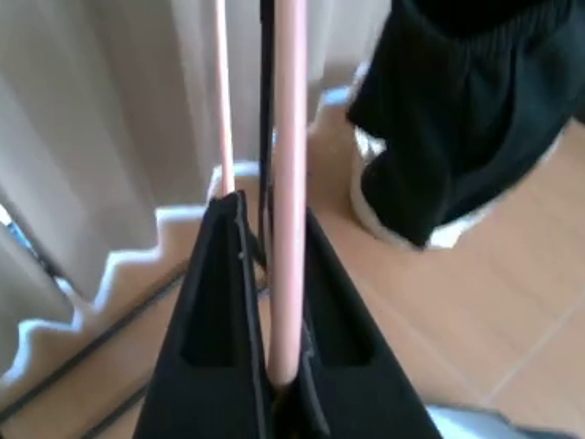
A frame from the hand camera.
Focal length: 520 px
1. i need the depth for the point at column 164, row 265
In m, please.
1.269
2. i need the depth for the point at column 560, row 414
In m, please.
1.165
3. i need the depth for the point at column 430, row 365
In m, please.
1.189
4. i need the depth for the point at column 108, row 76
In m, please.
0.871
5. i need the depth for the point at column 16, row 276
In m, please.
0.946
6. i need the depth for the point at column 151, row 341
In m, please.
1.172
